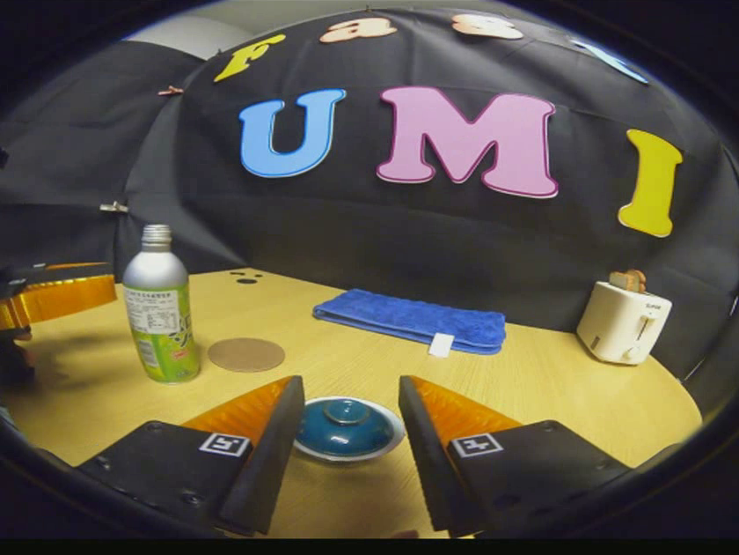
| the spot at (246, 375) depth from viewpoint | 25 cm |
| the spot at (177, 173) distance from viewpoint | 57 cm |
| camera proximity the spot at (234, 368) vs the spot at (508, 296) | the spot at (234, 368) |
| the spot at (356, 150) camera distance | 49 cm |
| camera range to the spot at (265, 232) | 67 cm |
